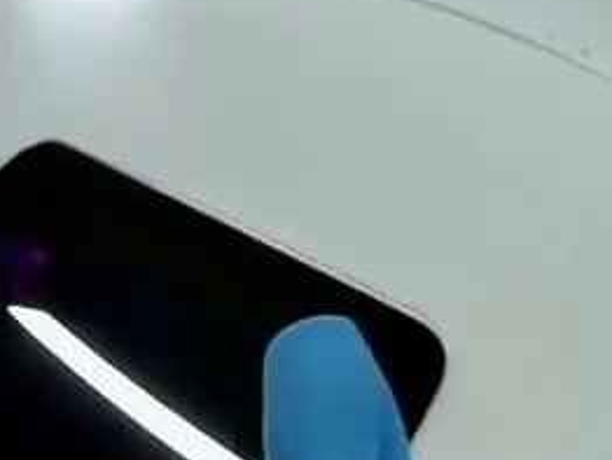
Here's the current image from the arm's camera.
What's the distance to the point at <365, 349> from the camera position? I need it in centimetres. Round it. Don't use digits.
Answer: Fourteen centimetres
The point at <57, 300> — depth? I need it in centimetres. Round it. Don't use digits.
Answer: Seventeen centimetres
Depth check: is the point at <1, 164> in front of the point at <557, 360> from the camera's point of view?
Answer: No
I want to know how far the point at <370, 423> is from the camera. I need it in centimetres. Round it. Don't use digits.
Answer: Twelve centimetres
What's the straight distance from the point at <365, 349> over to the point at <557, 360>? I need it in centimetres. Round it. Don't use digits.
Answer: Eight centimetres
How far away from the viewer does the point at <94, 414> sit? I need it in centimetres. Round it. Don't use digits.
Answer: Fourteen centimetres
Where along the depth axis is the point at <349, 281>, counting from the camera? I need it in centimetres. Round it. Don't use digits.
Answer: Eighteen centimetres
